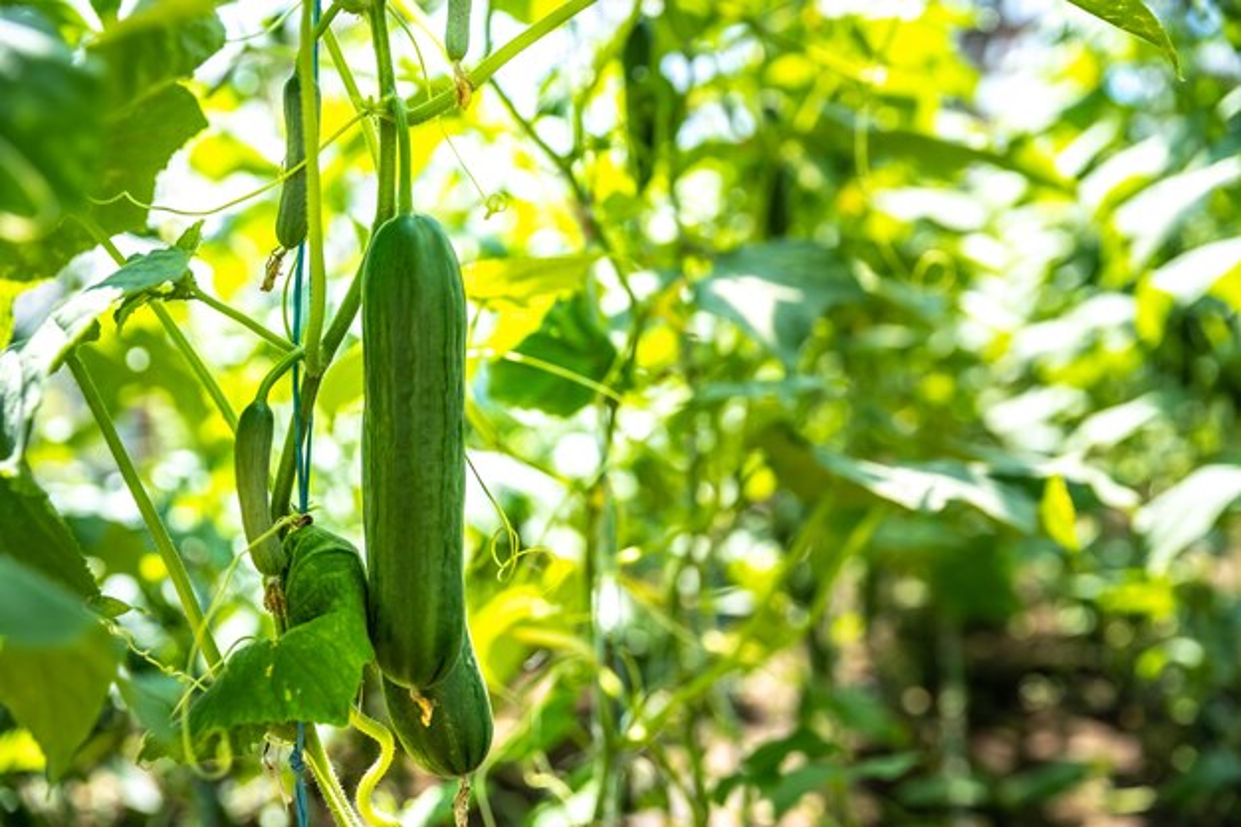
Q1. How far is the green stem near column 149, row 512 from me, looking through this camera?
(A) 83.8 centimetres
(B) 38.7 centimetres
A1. A

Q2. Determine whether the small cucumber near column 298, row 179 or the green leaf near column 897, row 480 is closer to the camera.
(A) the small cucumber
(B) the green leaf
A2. A

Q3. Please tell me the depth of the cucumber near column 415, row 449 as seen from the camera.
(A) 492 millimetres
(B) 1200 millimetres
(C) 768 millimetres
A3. C

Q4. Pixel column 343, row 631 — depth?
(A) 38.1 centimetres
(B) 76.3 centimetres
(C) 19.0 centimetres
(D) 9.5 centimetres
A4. B

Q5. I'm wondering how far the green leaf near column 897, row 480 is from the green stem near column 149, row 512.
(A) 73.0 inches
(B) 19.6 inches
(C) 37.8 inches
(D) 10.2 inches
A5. B

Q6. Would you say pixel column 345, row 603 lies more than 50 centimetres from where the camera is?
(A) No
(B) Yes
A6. B

